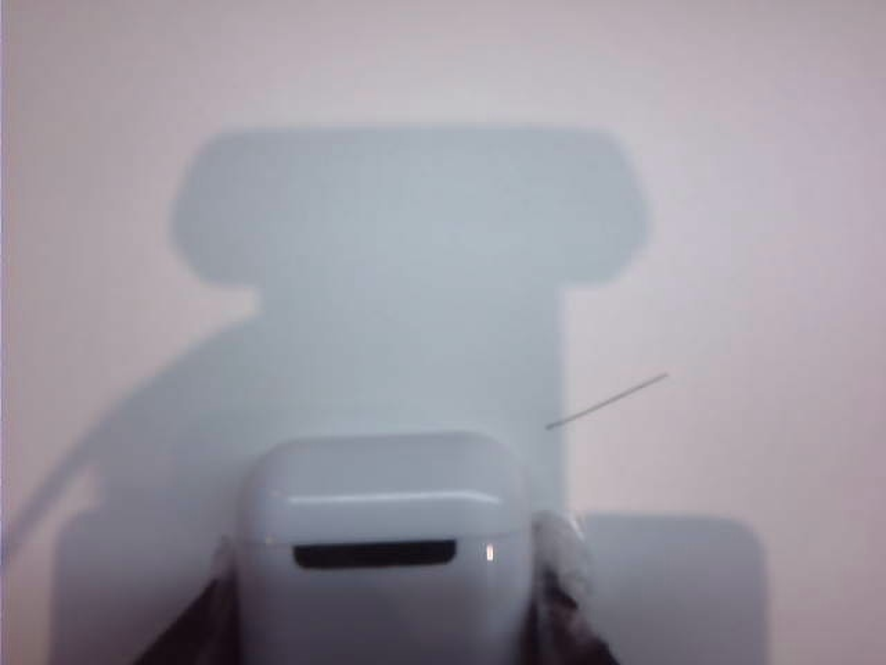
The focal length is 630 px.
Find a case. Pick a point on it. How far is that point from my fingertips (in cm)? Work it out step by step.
Where the fingertips would meet: at (392, 575), depth ≈ 9.6 cm
Case: at (381, 547), depth ≈ 8.4 cm
Forward = object depth − fingertip depth = 8.4 − 9.6 = -1.2 cm
Right of the fingertips ≈ 0.0 cm
Down from the fingertips ≈ -0.8 cm
Straight-line distance = √(forward² + right² + down²) = √((-1.2)² + 0.0² + (-0.8)²) = 1.4 cm
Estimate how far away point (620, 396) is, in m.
0.108
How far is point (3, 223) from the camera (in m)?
0.114
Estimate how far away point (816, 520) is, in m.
0.105
